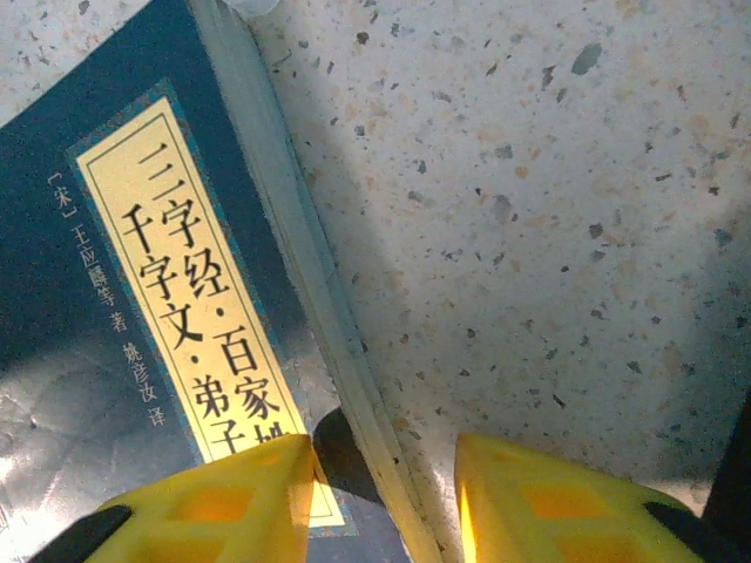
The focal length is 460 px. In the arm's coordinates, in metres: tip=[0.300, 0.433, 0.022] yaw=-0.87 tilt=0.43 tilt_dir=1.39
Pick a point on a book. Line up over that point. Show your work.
Book: at (130, 270)
Where the gripper would land: (384, 456)
Offset right in the image ≈ -0.055 m
Offset up in the image ≈ 0.037 m
Image right, in the arm's axes = (cos(yaw), sin(yaw)) = (cos(-0.87), sin(-0.87)) = (0.645, -0.764)
Image up, in the arm's axes = (-sin(yaw), cos(yaw)) = (0.764, 0.645)
Move = offset right × image right + offset up × image up = -0.055 × (0.645, -0.764) + 0.037 × (0.764, 0.645) = (-0.007, 0.066) m
Target = tip + move = (0.300, 0.433) + (-0.007, 0.066) = (0.293, 0.499) m
Length of the move = √((-0.007)² + 0.066²) = 0.066 m
Lined up before the move (within 0.02 m)? 0.066 ≥ 0.02, so no
